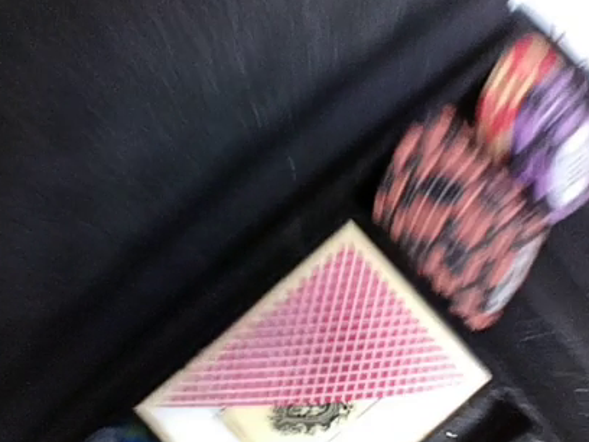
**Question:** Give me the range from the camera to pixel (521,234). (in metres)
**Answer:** It's about 0.131 metres away.

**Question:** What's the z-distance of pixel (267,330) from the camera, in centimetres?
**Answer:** Its depth is about 14.7 centimetres.

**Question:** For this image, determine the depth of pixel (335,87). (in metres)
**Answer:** It's roughly 0.141 metres from the lens.

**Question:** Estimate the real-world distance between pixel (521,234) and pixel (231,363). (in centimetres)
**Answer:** Somewhere around 9.5 centimetres.

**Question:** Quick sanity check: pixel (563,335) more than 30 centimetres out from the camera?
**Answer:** No

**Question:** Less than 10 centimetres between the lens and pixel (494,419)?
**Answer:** No

